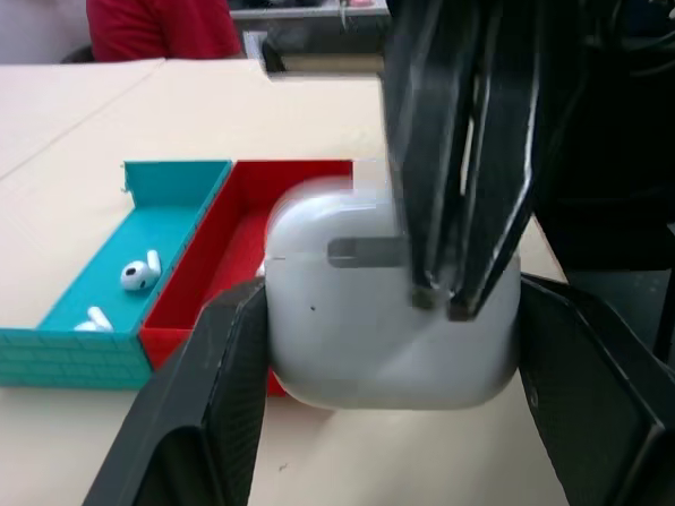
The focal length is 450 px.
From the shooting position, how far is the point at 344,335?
8.3 cm

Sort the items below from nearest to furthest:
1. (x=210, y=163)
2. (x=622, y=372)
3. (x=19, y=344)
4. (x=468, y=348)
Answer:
(x=622, y=372), (x=468, y=348), (x=19, y=344), (x=210, y=163)

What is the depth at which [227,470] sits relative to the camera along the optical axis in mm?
63

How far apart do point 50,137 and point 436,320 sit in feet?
1.78

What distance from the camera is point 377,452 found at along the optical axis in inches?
6.71

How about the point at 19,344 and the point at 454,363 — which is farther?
the point at 19,344

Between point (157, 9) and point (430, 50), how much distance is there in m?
1.02

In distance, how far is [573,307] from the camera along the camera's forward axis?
0.238 feet

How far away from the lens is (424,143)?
67 mm

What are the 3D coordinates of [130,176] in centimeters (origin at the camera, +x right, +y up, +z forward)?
(-14.7, 5.5, 31.7)

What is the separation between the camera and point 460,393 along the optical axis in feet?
0.27

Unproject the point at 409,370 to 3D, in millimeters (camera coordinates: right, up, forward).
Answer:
(13, -22, 82)

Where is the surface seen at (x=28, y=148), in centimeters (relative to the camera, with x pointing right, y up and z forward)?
(-32.3, 11.0, 46.4)

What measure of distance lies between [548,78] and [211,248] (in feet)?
0.72

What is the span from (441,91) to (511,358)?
50 millimetres

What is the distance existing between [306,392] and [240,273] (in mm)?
183

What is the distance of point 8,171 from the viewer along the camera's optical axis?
1.383 ft

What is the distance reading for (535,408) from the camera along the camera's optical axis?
81mm

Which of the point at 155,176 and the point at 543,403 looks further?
the point at 155,176

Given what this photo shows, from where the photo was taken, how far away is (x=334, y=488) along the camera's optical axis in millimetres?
160

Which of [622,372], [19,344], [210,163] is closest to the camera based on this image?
[622,372]

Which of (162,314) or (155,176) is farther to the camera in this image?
(155,176)
